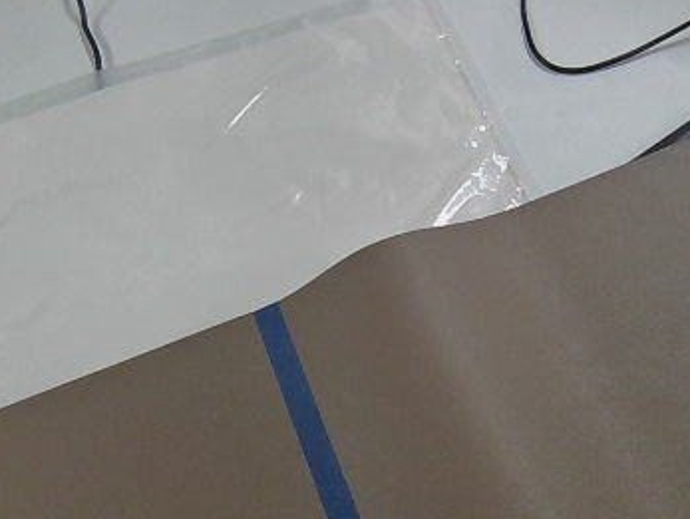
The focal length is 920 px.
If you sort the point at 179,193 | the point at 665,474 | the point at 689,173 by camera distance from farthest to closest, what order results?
the point at 179,193, the point at 689,173, the point at 665,474

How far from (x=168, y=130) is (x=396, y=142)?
13.9 cm

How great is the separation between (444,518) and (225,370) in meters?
0.099

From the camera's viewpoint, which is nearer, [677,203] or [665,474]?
[665,474]

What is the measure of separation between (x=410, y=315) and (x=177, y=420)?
0.091 meters

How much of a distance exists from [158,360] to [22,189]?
25.6 centimetres

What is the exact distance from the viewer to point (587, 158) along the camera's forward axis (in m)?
0.502

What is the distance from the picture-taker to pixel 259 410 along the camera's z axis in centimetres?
32.6

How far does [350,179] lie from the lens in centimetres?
52.1

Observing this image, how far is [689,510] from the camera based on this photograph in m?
0.275

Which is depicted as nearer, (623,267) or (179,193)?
(623,267)

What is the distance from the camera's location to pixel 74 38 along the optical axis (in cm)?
63.9

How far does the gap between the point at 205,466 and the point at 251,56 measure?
0.341 metres

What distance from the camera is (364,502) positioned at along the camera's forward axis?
11.71 inches

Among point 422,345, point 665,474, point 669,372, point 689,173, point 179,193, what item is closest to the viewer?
point 665,474

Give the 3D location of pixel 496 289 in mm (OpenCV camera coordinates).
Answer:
(55, 11, 336)

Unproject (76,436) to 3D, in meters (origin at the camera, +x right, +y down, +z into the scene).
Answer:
(-0.095, 0.063, 0.334)

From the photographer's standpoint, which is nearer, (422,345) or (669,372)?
(669,372)

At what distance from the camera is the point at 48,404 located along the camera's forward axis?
0.345m

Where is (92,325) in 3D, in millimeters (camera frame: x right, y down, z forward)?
(-130, 35, 492)

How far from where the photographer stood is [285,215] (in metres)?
0.514

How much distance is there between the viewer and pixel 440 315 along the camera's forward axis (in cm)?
33.3
